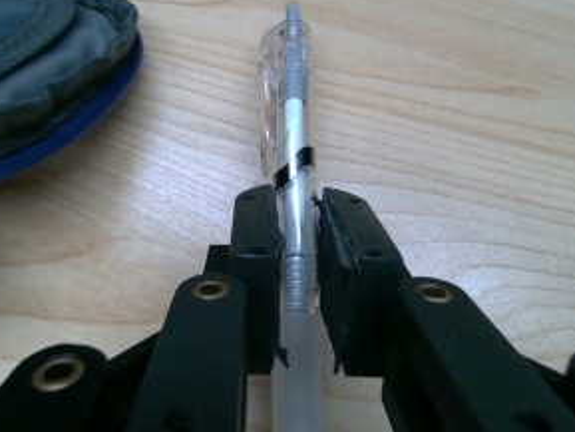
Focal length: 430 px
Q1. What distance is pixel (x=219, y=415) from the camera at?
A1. The estimated depth of pixel (x=219, y=415) from the camera is 4.8 centimeters.

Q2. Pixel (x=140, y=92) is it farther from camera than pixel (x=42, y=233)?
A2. Yes.

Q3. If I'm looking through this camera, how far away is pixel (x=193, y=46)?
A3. The z-distance from the camera to pixel (x=193, y=46) is 14.7 centimeters.

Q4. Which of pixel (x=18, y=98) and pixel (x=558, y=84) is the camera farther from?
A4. Comparing pixel (x=18, y=98) with pixel (x=558, y=84), the object at greater depth is pixel (x=558, y=84).

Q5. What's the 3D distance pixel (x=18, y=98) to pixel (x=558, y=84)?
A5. The estimated distance from pixel (x=558, y=84) to pixel (x=18, y=98) is 16.7 centimeters.

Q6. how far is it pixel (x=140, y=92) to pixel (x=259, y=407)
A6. The 3D distance between pixel (x=140, y=92) and pixel (x=259, y=407) comes to 10.3 centimeters.

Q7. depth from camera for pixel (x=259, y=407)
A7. In camera coordinates, pixel (x=259, y=407) has a depth of 9.1 centimeters.

